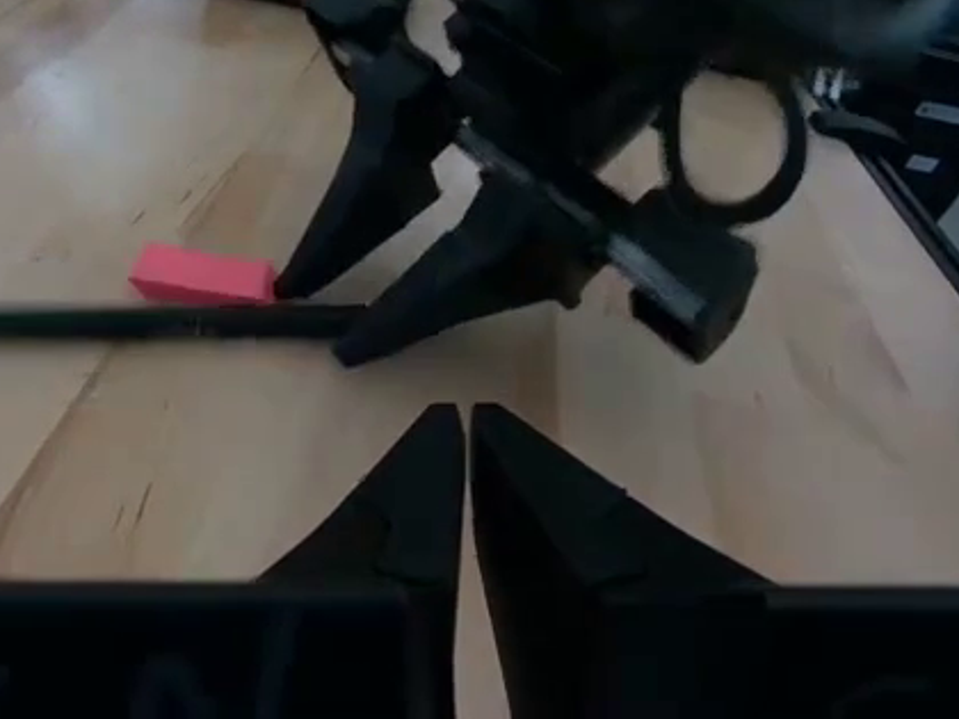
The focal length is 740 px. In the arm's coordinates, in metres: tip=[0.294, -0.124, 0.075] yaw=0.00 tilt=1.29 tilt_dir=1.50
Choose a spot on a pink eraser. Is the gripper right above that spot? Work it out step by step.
Pink eraser: pixel (181, 275)
Where the gripper would land: (366, 710)
Error right in the picture ≈ -0.071 m
Error up in the picture ≈ 0.130 m
Picture right, in the arm's axes = (cos(yaw), sin(yaw)) = (cos(0.00), sin(0.00)) = (1.000, 0.000)
Picture up, in the arm's axes = (-sin(yaw), cos(yaw)) = (0.000, 1.000)
Move = error right · picture right + error up · picture up = -0.071 · (1.000, 0.000) + 0.130 · (0.000, 1.000) = (-0.071, 0.130) m
Goal = tip + move = (0.294, -0.124) + (-0.071, 0.130) = (0.223, 0.006) m
Distance to move = √((-0.071)² + 0.130²) = 0.148 m
Lined up (within 0.02 m)? 0.148 ≥ 0.02, so no
